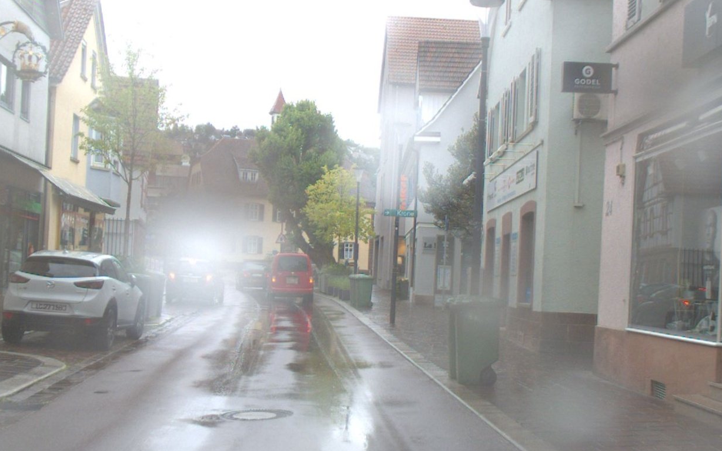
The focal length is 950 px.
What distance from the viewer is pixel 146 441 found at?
780 centimetres

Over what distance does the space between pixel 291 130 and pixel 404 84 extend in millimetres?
7007

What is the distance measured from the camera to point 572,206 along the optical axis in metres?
17.5

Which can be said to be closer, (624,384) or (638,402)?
(638,402)

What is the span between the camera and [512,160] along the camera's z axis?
22.0m

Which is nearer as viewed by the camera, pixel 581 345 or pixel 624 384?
pixel 624 384

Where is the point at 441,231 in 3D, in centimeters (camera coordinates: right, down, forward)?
(318, 24, 3798)

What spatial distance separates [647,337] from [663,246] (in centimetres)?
129

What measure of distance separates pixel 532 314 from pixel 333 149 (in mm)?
40771

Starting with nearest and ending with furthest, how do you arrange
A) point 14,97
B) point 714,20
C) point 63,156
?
point 714,20 → point 14,97 → point 63,156

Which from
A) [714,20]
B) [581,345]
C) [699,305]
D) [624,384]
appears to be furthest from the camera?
[581,345]

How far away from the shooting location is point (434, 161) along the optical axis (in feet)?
125

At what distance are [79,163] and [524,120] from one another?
705 inches

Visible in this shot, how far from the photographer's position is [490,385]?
1212 cm

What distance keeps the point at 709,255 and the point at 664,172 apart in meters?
1.31

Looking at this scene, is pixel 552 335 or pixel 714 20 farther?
pixel 552 335

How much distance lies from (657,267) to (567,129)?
5.43m

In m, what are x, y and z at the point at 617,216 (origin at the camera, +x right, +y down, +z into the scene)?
(3.62, -0.12, 13.63)

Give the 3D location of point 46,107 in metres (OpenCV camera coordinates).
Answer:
(-9.46, -3.37, 28.33)

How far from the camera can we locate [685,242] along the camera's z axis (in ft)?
41.6

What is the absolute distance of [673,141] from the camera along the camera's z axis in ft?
37.5

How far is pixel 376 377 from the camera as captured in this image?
1272 centimetres

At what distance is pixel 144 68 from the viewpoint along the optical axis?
24.3 meters
